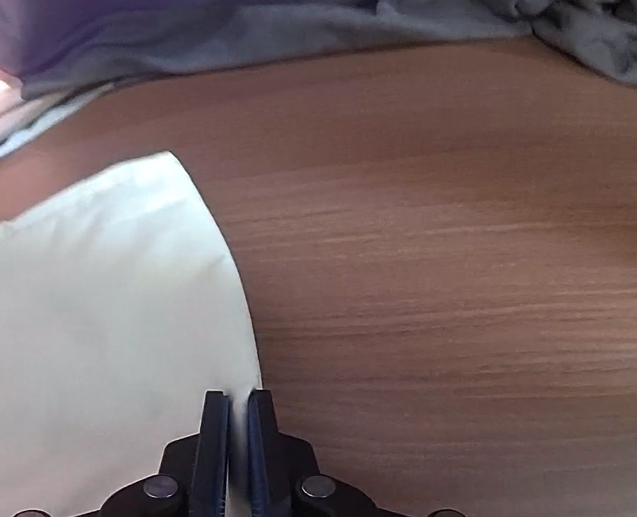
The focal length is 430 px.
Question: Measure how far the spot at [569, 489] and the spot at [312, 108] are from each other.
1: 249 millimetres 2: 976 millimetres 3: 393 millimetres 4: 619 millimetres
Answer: 1

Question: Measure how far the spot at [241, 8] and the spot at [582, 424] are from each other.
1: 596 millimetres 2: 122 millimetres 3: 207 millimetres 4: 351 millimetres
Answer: 4

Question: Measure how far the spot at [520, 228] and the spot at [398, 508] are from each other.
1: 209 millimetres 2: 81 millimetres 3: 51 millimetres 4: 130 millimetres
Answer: 4

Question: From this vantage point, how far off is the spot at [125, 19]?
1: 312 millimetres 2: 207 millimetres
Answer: 1

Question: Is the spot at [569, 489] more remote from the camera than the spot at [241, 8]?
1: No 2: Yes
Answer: 1

